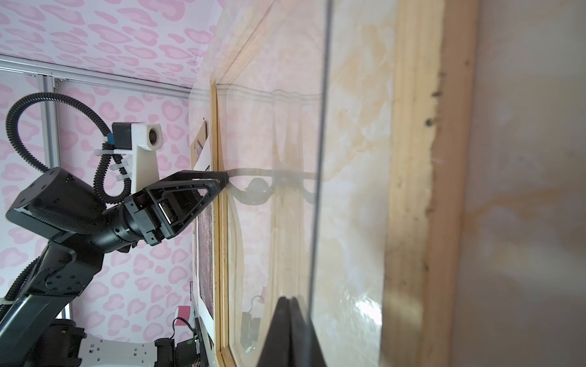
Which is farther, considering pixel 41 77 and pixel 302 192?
pixel 41 77

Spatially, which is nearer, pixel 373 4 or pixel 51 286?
pixel 373 4

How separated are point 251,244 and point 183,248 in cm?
78.8

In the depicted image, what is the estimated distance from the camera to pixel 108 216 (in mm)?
284

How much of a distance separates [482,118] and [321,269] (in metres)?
0.110

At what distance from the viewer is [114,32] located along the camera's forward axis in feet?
1.552

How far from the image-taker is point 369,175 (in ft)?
0.353

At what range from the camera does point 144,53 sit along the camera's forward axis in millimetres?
564

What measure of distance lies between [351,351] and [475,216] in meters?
0.096

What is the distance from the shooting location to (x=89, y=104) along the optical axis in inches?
27.81

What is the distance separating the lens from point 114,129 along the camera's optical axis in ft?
0.867

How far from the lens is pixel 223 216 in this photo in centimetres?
34.5

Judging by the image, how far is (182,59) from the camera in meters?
0.590

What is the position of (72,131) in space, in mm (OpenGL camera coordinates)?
(-724, 160, -691)

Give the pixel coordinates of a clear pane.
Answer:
(275, 225)

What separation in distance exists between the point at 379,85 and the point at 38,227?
0.385 m

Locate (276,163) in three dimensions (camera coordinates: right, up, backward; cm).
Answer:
(-1.5, 1.7, -19.2)

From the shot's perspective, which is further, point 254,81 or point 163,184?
point 163,184
